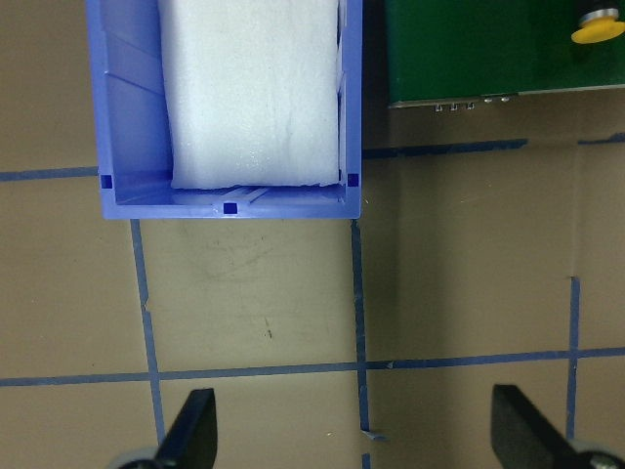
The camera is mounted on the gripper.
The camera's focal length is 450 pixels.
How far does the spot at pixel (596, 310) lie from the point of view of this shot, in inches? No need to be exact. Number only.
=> 20
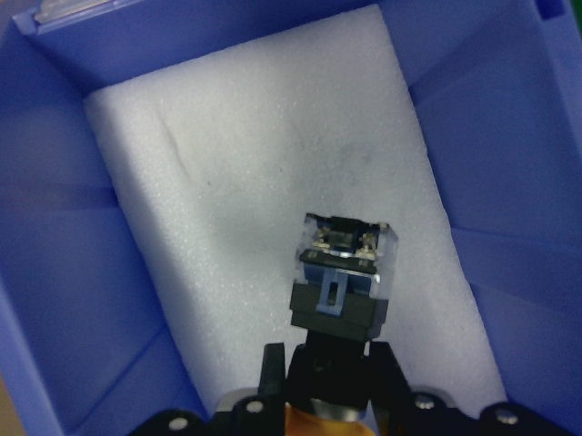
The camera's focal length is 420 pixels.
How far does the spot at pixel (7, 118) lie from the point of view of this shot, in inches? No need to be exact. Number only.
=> 6
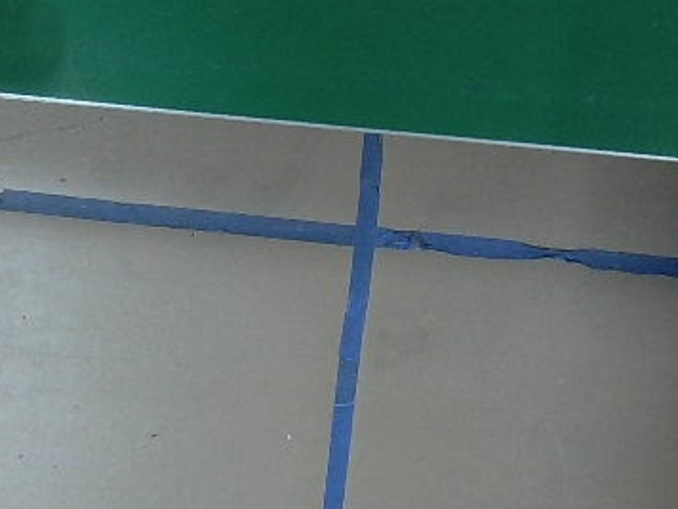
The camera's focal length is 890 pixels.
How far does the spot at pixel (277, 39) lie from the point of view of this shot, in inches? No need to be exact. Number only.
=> 14
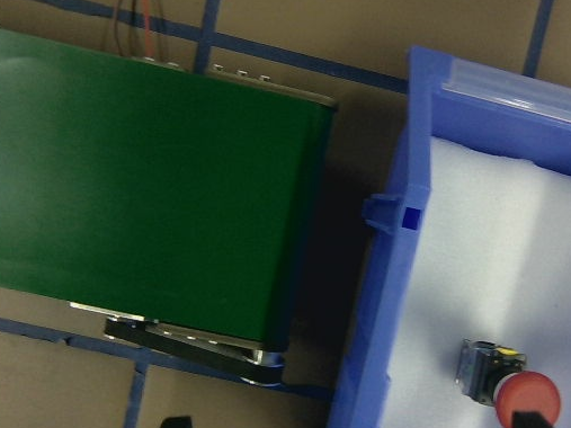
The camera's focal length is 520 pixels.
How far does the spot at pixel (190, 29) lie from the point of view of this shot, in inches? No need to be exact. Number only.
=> 15
